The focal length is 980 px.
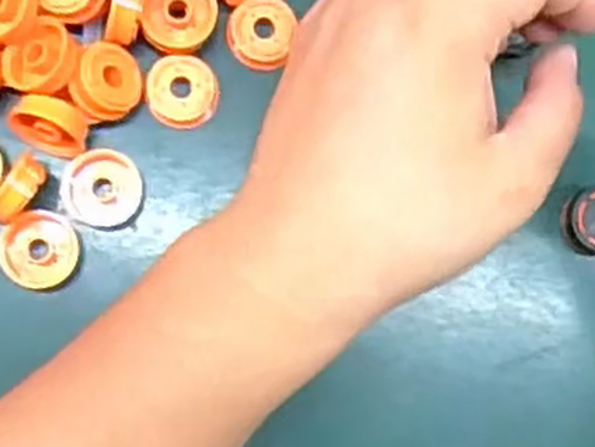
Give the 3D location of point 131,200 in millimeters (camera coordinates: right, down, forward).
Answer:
(-58, -8, 351)

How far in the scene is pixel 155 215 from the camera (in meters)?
0.353

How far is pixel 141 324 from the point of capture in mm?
280

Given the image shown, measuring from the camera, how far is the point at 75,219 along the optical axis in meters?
0.346

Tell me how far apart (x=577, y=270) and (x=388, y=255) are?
5.01 inches

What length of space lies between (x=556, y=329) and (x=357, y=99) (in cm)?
14.6

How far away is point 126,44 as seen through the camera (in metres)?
0.345

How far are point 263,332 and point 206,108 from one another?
0.381 feet

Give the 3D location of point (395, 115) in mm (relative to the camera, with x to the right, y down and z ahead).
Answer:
(26, -28, 260)

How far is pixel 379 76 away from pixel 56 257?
0.143m

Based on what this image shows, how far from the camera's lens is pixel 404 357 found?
14.15 inches

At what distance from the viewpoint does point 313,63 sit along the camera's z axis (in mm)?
282

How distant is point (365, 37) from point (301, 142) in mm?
33

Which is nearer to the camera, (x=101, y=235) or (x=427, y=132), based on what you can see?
(x=427, y=132)

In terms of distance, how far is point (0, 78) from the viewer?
339 mm

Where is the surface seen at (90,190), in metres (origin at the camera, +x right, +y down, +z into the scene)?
(-0.071, -0.011, 0.347)

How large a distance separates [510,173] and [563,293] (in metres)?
0.108

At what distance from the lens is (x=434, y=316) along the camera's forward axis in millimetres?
361

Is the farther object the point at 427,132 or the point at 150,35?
the point at 150,35

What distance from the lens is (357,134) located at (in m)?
0.263
